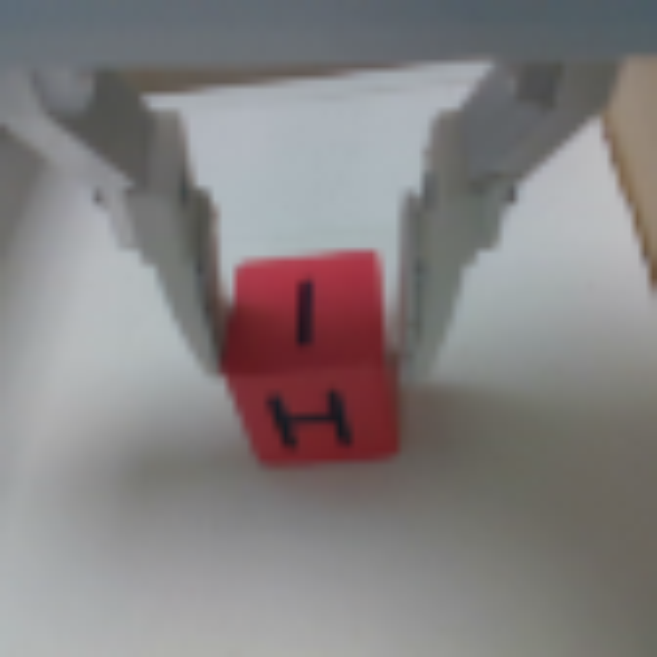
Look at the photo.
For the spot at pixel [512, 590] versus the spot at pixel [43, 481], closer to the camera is the spot at pixel [512, 590].
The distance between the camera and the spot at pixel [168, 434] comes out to 209 mm.
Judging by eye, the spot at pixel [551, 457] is 188 mm from the camera.
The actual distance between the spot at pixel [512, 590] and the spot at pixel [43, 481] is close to 116 mm.
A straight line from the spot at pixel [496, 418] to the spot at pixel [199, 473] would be 73 mm long.
